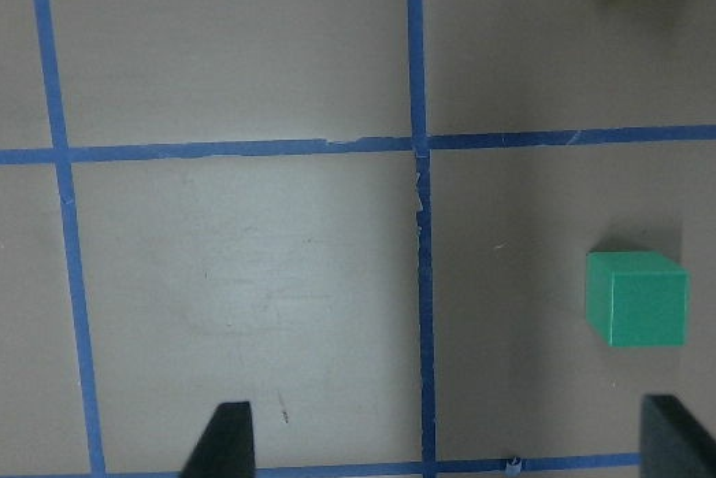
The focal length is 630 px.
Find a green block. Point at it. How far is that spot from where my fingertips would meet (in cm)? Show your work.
Where the fingertips would meet: pixel (441, 411), depth ≈ 16.0 cm
Green block: pixel (637, 288), depth ≈ 39.6 cm
Forward = object depth − fingertip depth = 39.6 − 16.0 = 23.6 cm
Right of the fingertips ≈ 14.0 cm
Down from the fingertips ≈ 0.9 cm
Distance = √(forward² + right² + down²) = √(23.6² + 14.0² + 0.9²) = 27.5 cm
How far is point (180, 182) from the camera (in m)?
0.43
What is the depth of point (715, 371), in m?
0.46
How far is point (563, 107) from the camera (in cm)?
42.5
